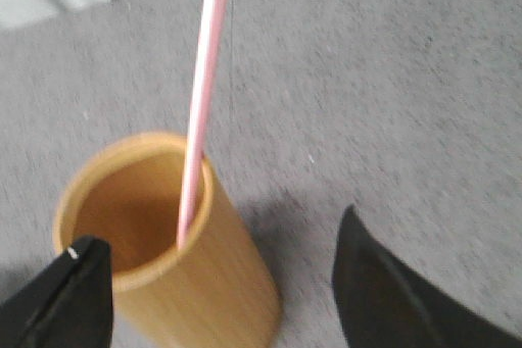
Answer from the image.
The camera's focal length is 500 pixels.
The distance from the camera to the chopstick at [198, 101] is 21 cm.
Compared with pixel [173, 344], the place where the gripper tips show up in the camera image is higher.
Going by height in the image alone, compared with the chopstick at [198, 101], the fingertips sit lower.
